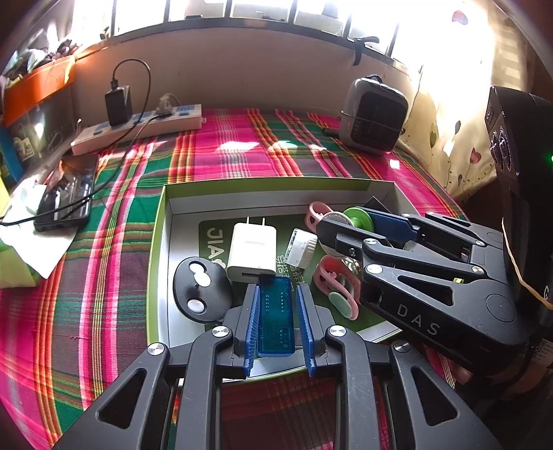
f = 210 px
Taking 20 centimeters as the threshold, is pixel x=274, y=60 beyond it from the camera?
Yep.

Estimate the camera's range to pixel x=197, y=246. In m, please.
It's 0.162 meters away.

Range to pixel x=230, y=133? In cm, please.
30.4 centimeters from the camera.

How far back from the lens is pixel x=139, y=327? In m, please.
Looks like 0.114 meters.

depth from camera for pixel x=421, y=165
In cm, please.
Approximately 39.7 centimeters.

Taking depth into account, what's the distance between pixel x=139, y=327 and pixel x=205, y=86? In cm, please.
About 47.1 centimeters.

